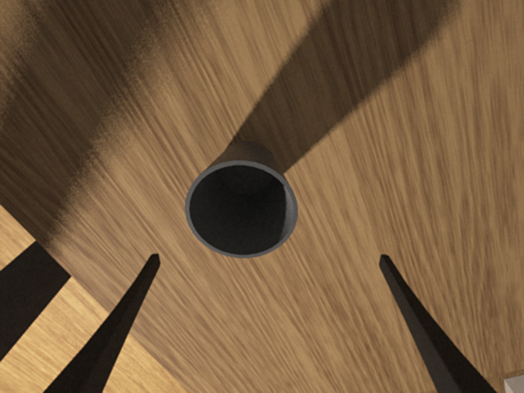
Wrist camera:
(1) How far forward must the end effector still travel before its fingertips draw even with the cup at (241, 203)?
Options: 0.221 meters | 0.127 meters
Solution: 0.127 meters
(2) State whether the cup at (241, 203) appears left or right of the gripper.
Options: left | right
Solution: left
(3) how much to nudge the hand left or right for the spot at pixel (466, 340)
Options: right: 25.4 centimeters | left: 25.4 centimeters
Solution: right: 25.4 centimeters
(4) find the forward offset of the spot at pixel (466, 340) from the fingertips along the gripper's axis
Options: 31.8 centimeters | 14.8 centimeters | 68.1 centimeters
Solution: 14.8 centimeters
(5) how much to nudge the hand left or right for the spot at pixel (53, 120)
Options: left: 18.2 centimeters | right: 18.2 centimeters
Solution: left: 18.2 centimeters
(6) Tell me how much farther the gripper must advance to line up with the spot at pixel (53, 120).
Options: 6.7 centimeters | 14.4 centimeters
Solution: 14.4 centimeters
